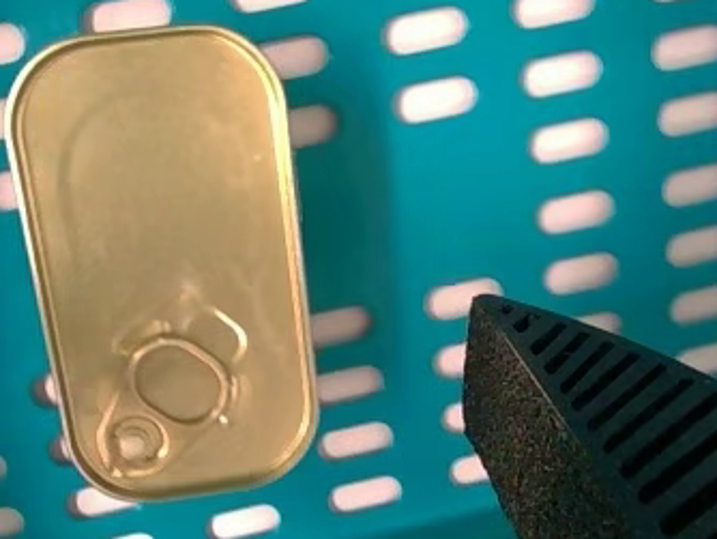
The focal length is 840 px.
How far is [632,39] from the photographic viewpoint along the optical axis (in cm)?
23.0

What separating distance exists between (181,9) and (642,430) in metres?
0.156

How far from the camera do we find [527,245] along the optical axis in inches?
9.29

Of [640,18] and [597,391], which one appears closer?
[597,391]

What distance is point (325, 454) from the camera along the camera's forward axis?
0.237 meters

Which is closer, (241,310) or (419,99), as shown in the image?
(241,310)

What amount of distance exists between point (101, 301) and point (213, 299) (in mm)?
23

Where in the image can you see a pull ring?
(177, 383)

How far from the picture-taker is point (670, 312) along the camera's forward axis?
250mm

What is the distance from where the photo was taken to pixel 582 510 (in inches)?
3.64

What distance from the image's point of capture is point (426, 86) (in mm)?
222

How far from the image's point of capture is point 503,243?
234mm

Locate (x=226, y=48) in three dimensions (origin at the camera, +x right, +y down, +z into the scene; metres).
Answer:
(-0.026, -0.044, 0.165)

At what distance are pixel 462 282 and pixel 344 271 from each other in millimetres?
33

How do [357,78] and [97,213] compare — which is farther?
[357,78]

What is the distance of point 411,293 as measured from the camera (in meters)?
0.231

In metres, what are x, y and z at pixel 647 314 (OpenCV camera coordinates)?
(0.081, 0.013, 0.249)
